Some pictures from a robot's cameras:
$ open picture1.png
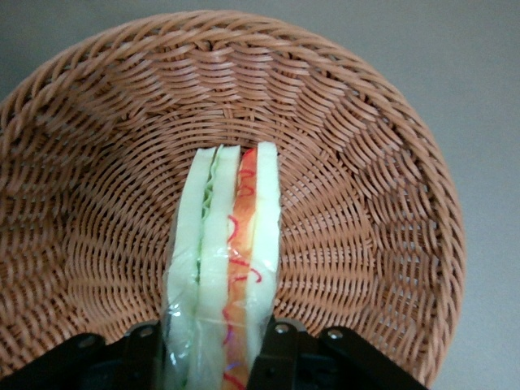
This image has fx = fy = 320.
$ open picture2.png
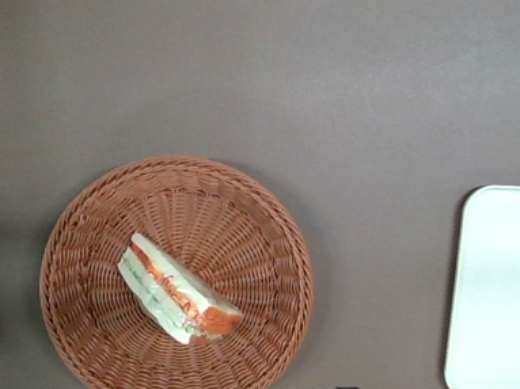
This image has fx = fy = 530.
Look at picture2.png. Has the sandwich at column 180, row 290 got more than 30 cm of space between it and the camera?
Yes.
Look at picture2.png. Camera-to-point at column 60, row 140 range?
58.9 cm.
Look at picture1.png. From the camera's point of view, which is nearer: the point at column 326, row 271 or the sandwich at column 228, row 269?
The sandwich at column 228, row 269.
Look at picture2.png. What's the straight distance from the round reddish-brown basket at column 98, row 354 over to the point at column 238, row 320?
17.1 cm.
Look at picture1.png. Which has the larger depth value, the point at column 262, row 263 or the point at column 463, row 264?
The point at column 463, row 264.
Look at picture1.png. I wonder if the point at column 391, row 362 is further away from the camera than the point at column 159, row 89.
No.
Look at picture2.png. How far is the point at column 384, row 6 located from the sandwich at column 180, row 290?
37.8 cm.
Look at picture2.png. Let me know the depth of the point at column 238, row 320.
55.1 cm.
